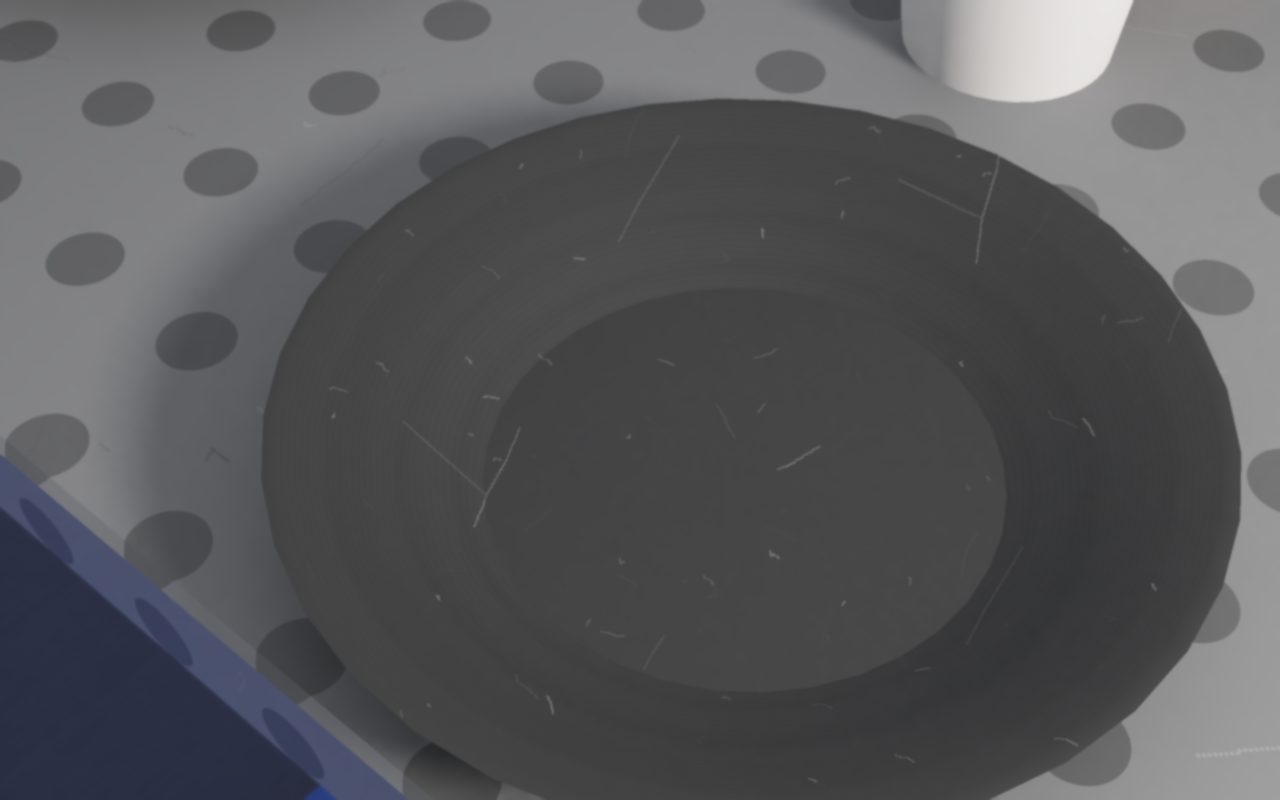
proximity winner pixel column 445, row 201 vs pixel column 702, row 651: pixel column 702, row 651
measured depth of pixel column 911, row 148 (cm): 35.3
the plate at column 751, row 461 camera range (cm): 32.1
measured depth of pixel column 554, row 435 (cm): 32.5
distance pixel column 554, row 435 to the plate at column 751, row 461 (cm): 3.7
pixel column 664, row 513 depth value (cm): 31.3
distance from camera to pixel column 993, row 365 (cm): 33.2
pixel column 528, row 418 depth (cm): 32.8
